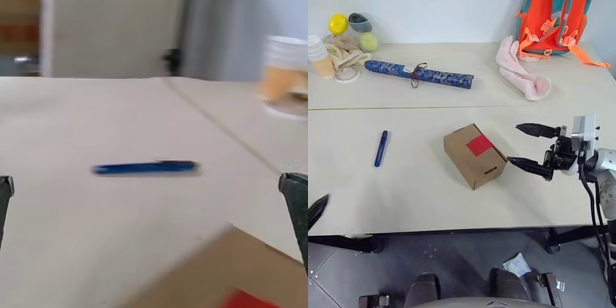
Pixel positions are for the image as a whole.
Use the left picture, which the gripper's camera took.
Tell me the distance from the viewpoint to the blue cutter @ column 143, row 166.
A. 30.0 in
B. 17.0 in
B
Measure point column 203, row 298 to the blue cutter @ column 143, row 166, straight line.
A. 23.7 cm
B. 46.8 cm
A
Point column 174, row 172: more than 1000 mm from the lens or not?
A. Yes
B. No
B
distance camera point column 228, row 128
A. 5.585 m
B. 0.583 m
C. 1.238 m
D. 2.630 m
B
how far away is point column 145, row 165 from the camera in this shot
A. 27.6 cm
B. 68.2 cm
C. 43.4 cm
C
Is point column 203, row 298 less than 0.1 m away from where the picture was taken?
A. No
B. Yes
A
